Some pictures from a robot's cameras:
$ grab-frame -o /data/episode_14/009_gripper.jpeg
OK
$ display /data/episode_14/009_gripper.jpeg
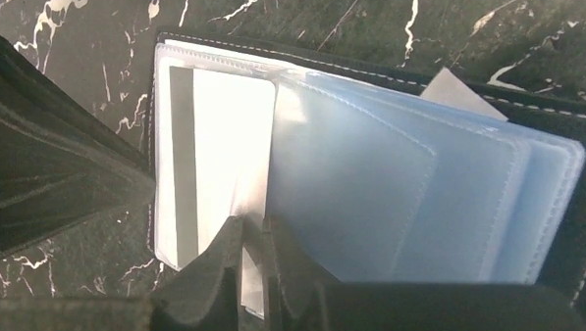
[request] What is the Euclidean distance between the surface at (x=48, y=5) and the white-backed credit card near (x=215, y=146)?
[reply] 12.9 centimeters.
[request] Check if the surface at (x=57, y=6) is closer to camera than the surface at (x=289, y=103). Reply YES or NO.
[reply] NO.
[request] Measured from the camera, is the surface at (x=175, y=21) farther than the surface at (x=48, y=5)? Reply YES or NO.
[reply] NO.
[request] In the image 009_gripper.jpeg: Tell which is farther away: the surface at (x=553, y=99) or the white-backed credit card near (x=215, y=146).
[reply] The white-backed credit card near (x=215, y=146).
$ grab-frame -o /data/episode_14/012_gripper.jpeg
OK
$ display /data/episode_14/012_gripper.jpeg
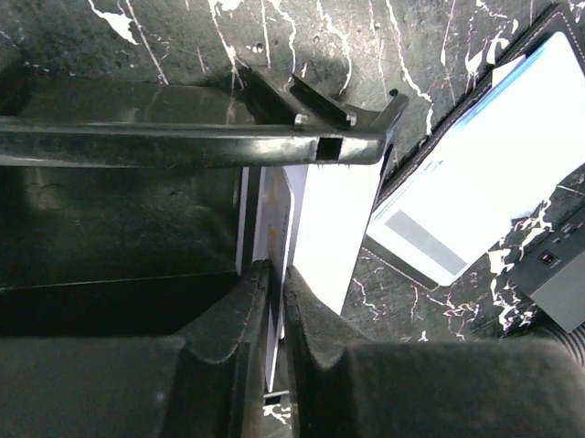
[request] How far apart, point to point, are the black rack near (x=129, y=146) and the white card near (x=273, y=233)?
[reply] 6.3 centimeters.
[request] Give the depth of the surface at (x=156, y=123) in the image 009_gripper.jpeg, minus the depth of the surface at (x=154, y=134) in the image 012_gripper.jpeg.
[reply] 7.5 centimeters.
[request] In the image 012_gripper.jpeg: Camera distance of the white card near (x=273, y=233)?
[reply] 14.3 centimeters.
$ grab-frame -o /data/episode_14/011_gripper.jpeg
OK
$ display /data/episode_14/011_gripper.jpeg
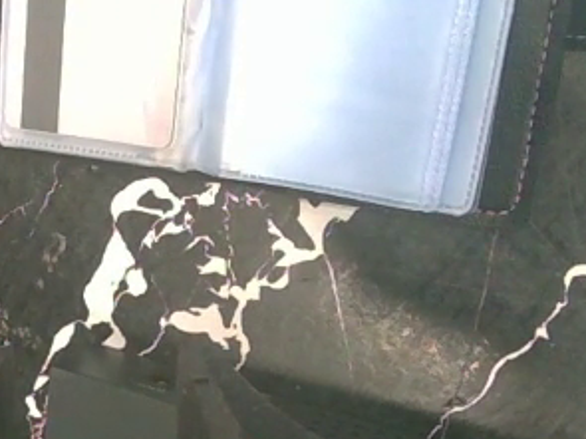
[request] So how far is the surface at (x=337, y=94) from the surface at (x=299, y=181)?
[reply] 2.3 centimeters.
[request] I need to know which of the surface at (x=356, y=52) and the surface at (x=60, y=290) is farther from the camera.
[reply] The surface at (x=60, y=290).
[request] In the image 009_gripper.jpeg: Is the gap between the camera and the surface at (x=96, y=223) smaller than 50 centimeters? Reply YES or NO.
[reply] YES.
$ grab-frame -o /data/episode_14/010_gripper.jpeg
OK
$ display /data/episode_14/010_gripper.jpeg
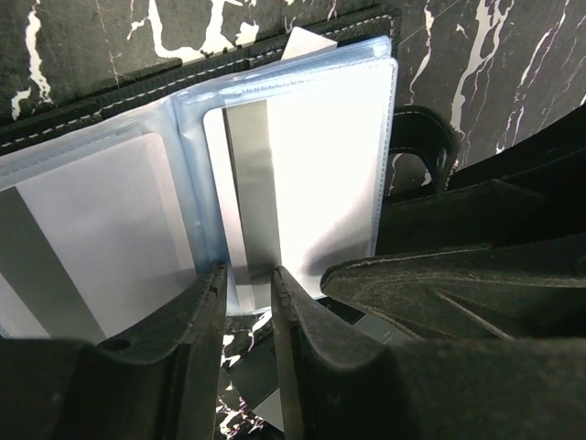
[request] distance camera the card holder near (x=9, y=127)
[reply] 8.4 centimeters.
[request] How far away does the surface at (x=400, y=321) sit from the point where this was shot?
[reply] 15.0 centimeters.
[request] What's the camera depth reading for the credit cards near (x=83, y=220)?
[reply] 10.3 centimeters.
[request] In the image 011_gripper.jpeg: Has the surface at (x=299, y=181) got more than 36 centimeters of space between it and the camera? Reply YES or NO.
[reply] NO.
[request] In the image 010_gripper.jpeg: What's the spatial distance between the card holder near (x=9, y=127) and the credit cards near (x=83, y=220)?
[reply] 2.9 centimeters.
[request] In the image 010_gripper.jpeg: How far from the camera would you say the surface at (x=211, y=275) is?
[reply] 12.4 centimeters.
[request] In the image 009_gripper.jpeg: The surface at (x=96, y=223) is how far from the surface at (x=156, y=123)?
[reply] 8.2 centimeters.
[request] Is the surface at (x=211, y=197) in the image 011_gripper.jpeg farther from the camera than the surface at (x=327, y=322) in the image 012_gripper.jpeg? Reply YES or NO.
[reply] YES.
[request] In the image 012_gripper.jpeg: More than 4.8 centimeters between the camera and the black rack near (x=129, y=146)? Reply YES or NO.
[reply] YES.
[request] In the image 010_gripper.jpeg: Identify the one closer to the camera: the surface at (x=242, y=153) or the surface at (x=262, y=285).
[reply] The surface at (x=242, y=153).
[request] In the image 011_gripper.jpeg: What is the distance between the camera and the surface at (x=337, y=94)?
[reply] 21.3 centimeters.
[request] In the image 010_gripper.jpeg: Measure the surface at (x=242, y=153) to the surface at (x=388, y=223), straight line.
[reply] 7.4 centimeters.
